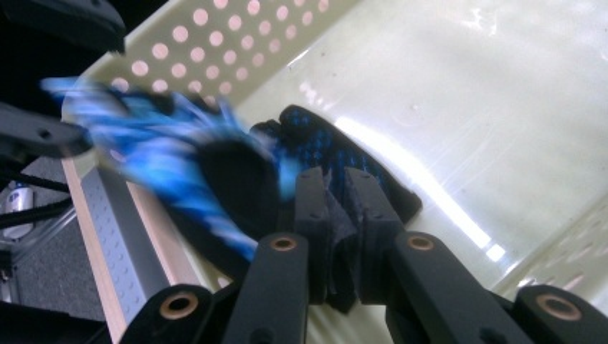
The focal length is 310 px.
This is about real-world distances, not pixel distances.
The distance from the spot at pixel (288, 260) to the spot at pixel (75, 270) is 142.6 cm.
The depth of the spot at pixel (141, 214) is 12.5 cm.
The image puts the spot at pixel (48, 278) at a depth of 118.6 cm.
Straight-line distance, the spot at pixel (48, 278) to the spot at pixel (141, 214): 145.4 cm.
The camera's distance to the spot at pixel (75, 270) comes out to 115.3 cm.
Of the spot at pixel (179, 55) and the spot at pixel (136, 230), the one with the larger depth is the spot at pixel (179, 55).
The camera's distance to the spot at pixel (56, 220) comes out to 122.2 cm.
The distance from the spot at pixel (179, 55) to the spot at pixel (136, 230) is 11.3 cm.
